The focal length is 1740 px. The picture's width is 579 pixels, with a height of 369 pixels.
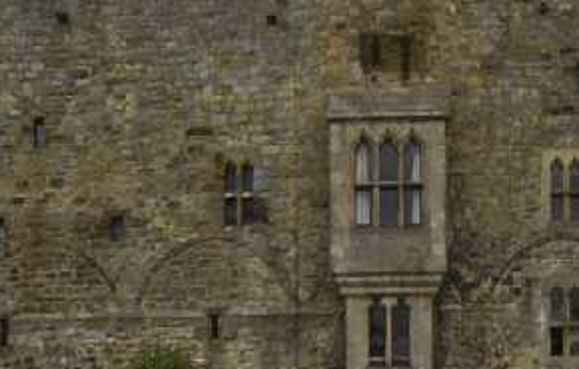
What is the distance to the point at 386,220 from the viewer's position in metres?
37.3

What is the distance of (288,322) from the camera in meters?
38.0

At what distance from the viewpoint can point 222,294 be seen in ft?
126

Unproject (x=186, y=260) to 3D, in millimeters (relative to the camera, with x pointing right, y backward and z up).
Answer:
(-2260, -38619, -1674)

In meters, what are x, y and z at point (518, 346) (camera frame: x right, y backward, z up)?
(4.94, -37.38, -3.51)

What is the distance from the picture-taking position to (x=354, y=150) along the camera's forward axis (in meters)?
37.4

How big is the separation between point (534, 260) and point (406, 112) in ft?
14.0

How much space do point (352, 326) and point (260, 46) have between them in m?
6.58

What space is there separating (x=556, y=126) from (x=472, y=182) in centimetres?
221

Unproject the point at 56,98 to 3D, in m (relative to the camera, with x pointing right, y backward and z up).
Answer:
(-5.20, -39.48, 1.93)

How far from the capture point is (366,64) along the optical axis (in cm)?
3808

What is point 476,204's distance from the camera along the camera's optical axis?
37733mm

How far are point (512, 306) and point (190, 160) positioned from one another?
7.80 m

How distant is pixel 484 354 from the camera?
3744 centimetres

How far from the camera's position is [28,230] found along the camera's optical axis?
39279 mm

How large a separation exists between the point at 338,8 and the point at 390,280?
20.2 feet

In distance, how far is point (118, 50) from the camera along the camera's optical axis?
39276mm

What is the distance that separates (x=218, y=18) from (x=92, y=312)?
708cm
